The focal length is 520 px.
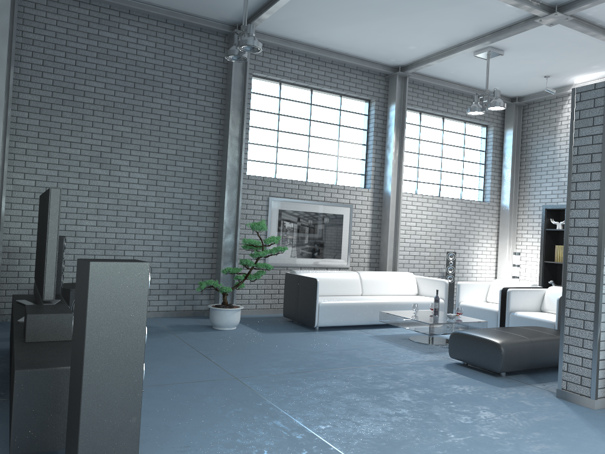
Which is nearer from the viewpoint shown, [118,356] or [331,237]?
[118,356]

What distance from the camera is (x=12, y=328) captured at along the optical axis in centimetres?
388

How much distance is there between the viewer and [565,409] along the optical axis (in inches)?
154

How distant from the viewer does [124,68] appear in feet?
21.9

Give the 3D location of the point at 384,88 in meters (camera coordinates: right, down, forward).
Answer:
(1.37, -2.30, 8.70)

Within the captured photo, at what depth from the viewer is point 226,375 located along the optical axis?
4334 mm

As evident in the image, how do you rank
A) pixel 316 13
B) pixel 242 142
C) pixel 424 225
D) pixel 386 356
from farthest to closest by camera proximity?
pixel 424 225 → pixel 242 142 → pixel 316 13 → pixel 386 356

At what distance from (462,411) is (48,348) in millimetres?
2756

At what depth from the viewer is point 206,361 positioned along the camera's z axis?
474cm

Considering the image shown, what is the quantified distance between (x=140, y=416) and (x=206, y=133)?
5.52 metres

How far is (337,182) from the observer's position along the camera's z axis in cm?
847

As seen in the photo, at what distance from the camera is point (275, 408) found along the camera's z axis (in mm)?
3579

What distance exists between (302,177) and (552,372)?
14.8 ft

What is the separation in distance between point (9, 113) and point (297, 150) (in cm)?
392

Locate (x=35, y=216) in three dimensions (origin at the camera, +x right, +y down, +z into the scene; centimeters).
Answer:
(-317, -13, 620)

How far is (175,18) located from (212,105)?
1.19 m

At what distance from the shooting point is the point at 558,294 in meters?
6.69

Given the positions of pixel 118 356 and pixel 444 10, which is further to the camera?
pixel 444 10

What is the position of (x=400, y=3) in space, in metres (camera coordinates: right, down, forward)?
(1.16, -2.65, 6.22)

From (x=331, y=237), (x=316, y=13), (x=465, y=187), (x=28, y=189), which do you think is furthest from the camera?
(x=465, y=187)

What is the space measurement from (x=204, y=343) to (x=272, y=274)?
237 cm

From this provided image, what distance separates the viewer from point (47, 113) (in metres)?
6.25

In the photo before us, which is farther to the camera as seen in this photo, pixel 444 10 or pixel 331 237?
pixel 331 237
